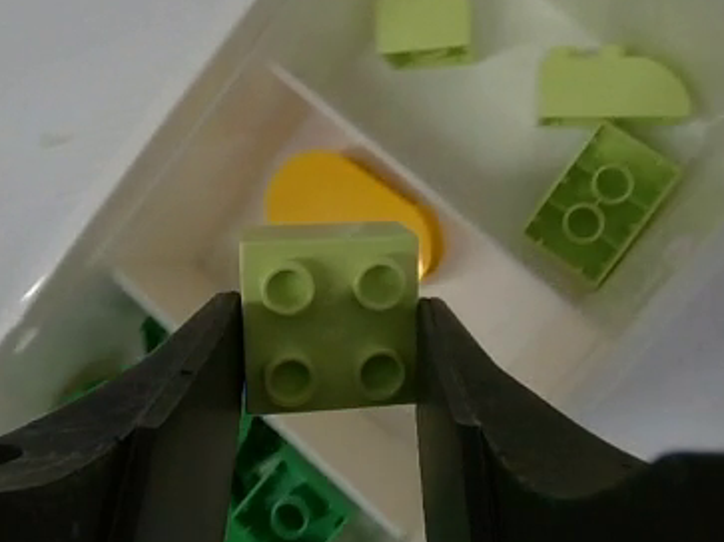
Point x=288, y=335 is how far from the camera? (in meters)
0.14 m
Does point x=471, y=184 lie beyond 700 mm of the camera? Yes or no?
no
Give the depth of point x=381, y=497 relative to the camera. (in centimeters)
25 cm
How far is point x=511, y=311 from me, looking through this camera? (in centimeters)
29 cm
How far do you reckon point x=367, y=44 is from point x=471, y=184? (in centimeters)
7 cm
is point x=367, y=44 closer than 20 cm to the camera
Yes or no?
no
